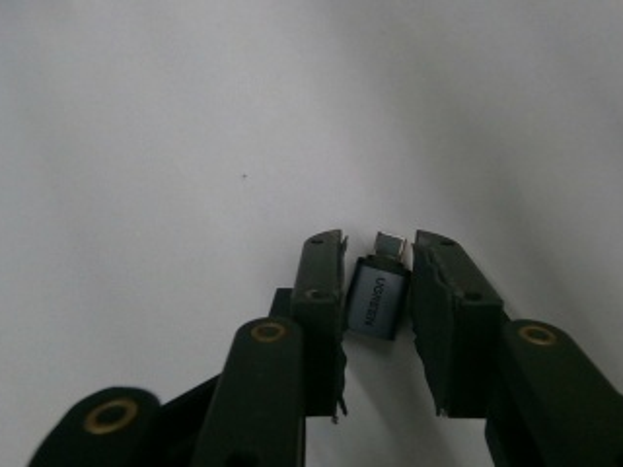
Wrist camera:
Prompt: Find the small grey adapter. Give the pixel, then the depth in cm. Answer "n/a" if you can't see it.
Response: (376, 300), 10 cm

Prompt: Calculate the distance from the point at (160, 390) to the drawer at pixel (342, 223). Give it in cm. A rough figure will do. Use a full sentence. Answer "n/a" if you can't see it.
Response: n/a

Prompt: How long would a straight line from the point at (293, 248) to the point at (73, 152) be in cm? A rough figure will do. Use a full sentence.
Response: Measured in 3D, the distance from the point at (293, 248) to the point at (73, 152) is 7 cm.

